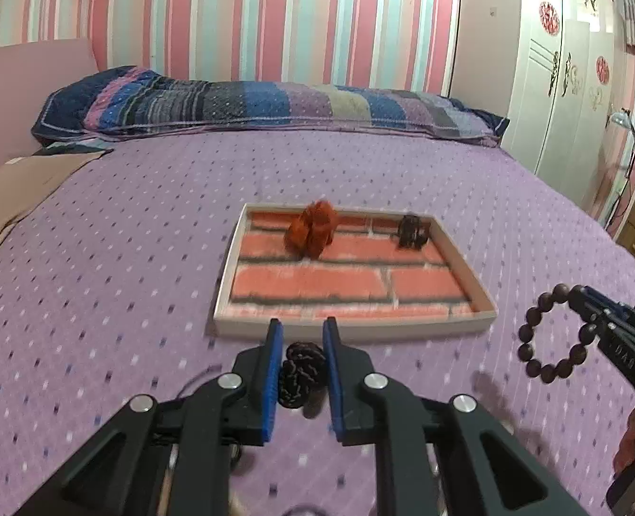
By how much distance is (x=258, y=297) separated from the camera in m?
0.346

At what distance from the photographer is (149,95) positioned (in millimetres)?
957

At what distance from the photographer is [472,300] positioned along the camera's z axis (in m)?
0.368

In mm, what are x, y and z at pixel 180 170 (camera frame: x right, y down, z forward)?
(-332, -213, 633)

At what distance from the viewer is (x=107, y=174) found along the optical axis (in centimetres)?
60.5

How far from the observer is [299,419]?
0.229 metres

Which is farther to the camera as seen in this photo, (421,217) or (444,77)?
(444,77)

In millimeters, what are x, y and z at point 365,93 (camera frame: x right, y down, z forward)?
(231, -746, 1172)

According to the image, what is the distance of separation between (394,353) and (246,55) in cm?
166.8

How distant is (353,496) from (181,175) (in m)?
0.682

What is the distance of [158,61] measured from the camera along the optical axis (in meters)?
1.204

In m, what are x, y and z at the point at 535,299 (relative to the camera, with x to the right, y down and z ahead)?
(0.368, 0.072, 0.389)

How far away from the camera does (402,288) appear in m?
0.385

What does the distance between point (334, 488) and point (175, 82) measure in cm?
161.3

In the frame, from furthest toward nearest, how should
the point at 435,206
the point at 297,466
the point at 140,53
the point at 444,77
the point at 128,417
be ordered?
the point at 444,77 → the point at 140,53 → the point at 435,206 → the point at 297,466 → the point at 128,417

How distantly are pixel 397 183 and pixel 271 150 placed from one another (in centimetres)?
37.6

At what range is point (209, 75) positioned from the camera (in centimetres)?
134.2

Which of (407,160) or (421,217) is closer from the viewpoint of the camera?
(421,217)

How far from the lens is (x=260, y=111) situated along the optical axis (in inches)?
38.07

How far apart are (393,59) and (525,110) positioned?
2.793 ft

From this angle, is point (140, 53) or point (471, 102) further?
point (471, 102)

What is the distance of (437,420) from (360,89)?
159.7 centimetres

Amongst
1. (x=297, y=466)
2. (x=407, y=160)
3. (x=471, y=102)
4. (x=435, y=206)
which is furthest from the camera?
(x=471, y=102)
